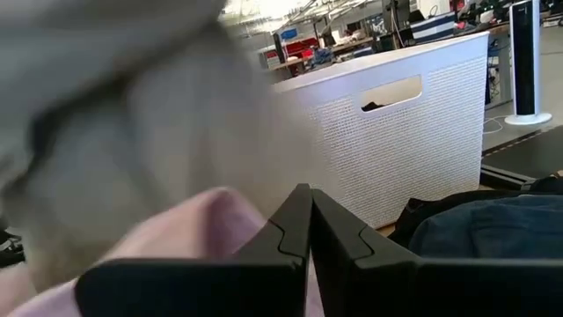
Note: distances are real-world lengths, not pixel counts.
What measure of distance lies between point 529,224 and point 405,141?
19.5cm

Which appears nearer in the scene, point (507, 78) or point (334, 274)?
point (334, 274)

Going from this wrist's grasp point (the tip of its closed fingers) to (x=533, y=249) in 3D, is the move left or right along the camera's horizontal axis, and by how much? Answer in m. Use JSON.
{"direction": "right", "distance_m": 0.158}

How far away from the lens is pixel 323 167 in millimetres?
360

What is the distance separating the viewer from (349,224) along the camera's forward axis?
73 mm

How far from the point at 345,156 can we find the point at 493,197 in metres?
0.161

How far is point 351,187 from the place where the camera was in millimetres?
381

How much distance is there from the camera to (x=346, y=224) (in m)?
0.073

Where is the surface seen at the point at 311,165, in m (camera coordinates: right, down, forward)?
(0.038, 0.010, 0.355)

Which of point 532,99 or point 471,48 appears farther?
point 532,99

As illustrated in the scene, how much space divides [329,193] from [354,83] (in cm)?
14.2

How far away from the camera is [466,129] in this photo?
39.8 cm

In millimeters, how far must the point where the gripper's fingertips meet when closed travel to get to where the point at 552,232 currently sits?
196

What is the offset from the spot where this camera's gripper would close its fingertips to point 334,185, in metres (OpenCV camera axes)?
(0.060, 0.017, 0.263)

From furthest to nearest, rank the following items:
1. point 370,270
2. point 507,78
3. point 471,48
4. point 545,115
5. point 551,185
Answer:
point 507,78 > point 545,115 > point 471,48 > point 551,185 > point 370,270

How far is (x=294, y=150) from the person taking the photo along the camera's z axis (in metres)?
0.340

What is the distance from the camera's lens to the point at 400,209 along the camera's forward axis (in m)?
0.412

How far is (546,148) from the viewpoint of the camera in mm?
1980

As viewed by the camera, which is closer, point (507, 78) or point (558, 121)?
point (558, 121)

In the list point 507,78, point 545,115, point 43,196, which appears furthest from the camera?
point 507,78

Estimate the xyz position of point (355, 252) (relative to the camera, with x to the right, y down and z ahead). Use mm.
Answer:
(16, 20, 60)

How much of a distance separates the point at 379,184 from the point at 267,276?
0.384 m

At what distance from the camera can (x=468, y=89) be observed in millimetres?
378

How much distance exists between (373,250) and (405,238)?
0.259 meters

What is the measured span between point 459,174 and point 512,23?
2944 millimetres

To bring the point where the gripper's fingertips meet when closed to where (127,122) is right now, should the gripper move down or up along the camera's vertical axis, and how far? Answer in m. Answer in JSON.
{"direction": "up", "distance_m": 0.046}

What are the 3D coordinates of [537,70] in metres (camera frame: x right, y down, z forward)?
(2.232, -0.766, 2.457)
